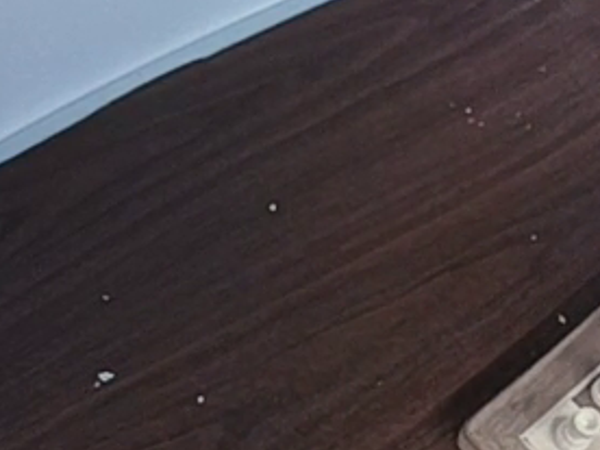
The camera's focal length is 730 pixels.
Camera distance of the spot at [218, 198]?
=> I'd say 44.0 cm.
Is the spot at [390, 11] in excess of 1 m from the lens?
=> no
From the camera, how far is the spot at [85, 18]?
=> Roughly 46.3 cm.
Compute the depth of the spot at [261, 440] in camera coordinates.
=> Around 36.1 cm.
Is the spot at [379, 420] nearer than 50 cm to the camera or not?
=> yes
